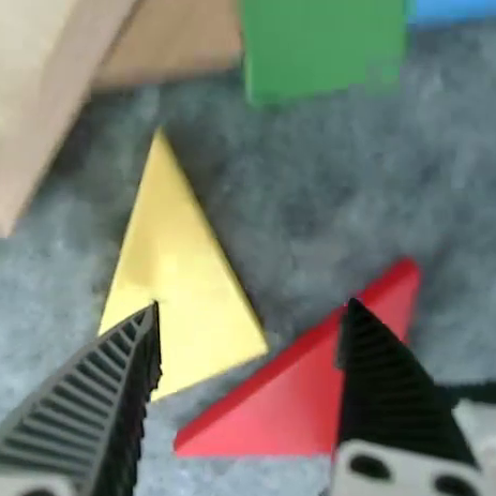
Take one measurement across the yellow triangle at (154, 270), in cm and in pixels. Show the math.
Physical size ~ 3.2 cm
Endpoints: (109, 294), (216, 240)
Apparent size = sqrt((216 - 109)**2 + (294 - 240)**2) = 120 px
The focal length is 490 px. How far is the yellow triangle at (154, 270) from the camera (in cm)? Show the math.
Distance from the camera = focal length * physical size / apparent size = 490 * 3.2 / 120 = 13.1 cm
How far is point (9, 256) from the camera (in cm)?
12.4
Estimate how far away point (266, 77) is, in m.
0.098
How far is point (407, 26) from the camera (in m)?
0.102
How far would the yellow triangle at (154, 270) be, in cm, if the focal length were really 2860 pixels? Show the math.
Distance from the camera = focal length * physical size / apparent size = 2860 * 3.2 / 120 = 76.3 cm
